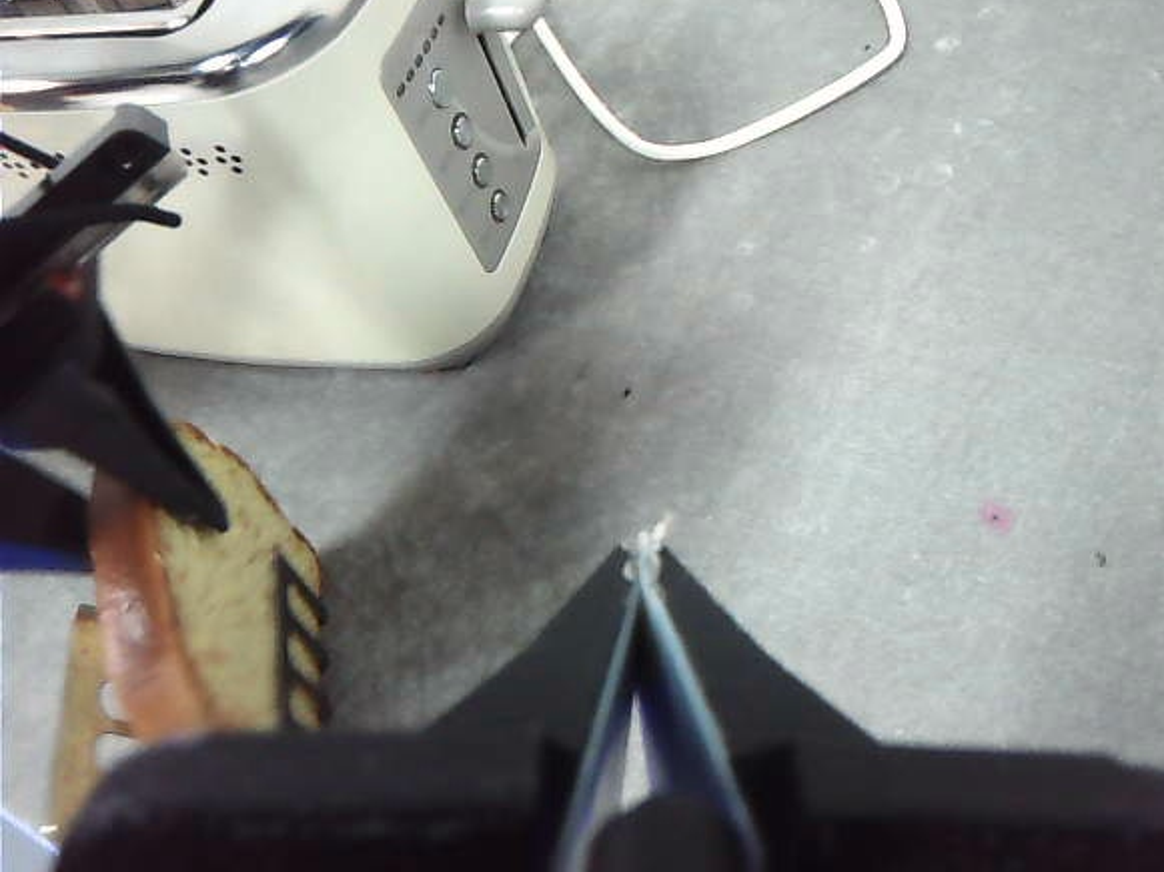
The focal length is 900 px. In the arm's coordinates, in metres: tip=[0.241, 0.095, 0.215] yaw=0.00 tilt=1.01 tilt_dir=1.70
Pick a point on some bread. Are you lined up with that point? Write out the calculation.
Bread: at (203, 574)
Spot straight below the gripper: (771, 834)
Offset right in the image ≈ -0.160 m
Offset up in the image ≈ 0.057 m
Image right, in the arm's axes = (cos(yaw), sin(yaw)) = (cos(0.00), sin(0.00)) = (1.000, 0.000)
Image up, in the arm's axes = (-sin(yaw), cos(yaw)) = (0.000, 1.000)
Move = offset right × image right + offset up × image up = -0.160 × (1.000, 0.000) + 0.057 × (0.000, 1.000) = (-0.160, 0.057) m
New position = tip + move = (0.241, 0.095) + (-0.160, 0.057) = (0.081, 0.152) m
Length of the move = √((-0.160)² + 0.057²) = 0.170 m
Lined up (within 0.02 m)? 0.170 ≥ 0.02, so no
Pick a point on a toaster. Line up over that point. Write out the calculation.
Toaster: at (303, 211)
Spot straight below the gripper: (771, 834)
Offset right in the image ≈ -0.145 m
Offset up in the image ≈ 0.184 m
Image right, in the arm's axes = (cos(yaw), sin(yaw)) = (cos(0.00), sin(0.00)) = (1.000, 0.000)
Image up, in the arm's axes = (-sin(yaw), cos(yaw)) = (0.000, 1.000)
Move = offset right × image right + offset up × image up = -0.145 × (1.000, 0.000) + 0.184 × (0.000, 1.000) = (-0.145, 0.184) m
New position = tip + move = (0.241, 0.095) + (-0.145, 0.184) = (0.096, 0.279) m
Length of the move = √((-0.145)² + 0.184²) = 0.234 m
Lined up already (within 0.02 m)? 0.234 ≥ 0.02, so no
